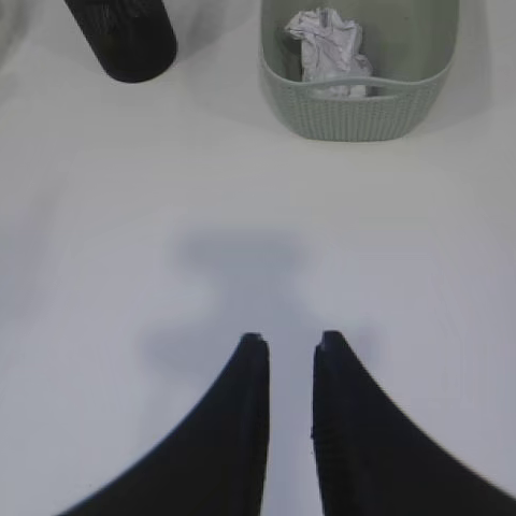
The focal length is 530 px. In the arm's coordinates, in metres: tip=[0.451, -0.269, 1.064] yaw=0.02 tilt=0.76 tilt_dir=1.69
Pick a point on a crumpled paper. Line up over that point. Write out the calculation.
Crumpled paper: at (325, 42)
Where the gripper would land: (320, 397)
Gap right in the image ≈ 0.015 m
Gap up in the image ≈ 0.291 m
Image right, in the arm's axes = (cos(yaw), sin(yaw)) = (cos(0.02), sin(0.02)) = (1.000, 0.020)
Image up, in the arm's axes = (-sin(yaw), cos(yaw)) = (-0.020, 1.000)
Move = gap right × image right + gap up × image up = 0.015 × (1.000, 0.020) + 0.291 × (-0.020, 1.000) = (0.009, 0.291) m
Target = tip + move = (0.451, -0.269) + (0.009, 0.291) = (0.460, 0.022) m
Distance to move = √(0.009² + 0.291²) = 0.291 m
Lined up before moving (within 0.02 m)? 0.291 ≥ 0.02, so no
